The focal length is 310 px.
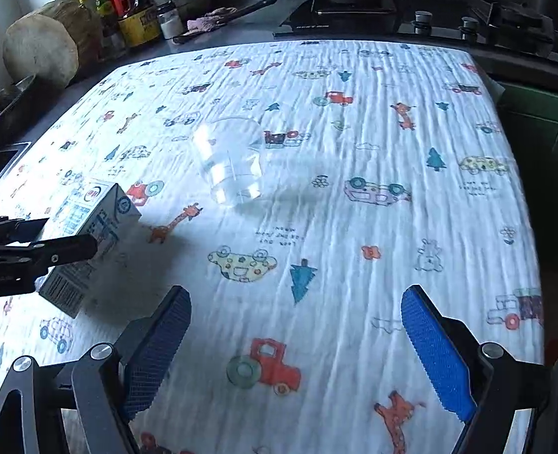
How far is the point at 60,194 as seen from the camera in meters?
0.325

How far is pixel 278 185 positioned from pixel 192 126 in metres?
0.159

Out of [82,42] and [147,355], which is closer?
[147,355]

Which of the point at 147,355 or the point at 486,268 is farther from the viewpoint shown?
the point at 486,268

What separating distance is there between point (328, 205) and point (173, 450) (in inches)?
8.08

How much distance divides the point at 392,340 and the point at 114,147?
1.272 ft

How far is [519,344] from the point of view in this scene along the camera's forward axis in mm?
137

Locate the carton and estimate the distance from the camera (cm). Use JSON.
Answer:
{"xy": [95, 228], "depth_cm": 20.0}

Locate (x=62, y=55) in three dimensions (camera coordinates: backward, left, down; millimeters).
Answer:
(-616, 637, -478)

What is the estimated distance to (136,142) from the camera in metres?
0.353

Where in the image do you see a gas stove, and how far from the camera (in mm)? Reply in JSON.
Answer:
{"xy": [509, 18], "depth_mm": 446}

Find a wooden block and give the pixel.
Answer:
(43, 51)

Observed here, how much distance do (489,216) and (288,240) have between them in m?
0.158

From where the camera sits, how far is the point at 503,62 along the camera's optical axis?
386mm

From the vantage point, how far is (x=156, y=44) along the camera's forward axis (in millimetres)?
713

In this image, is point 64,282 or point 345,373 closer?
point 345,373

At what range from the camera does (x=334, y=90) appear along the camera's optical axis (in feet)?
1.108

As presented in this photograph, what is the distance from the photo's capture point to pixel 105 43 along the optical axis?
0.697m

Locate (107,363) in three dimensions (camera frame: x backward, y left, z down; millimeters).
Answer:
(-68, 46, 38)

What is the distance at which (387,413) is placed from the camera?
138 millimetres
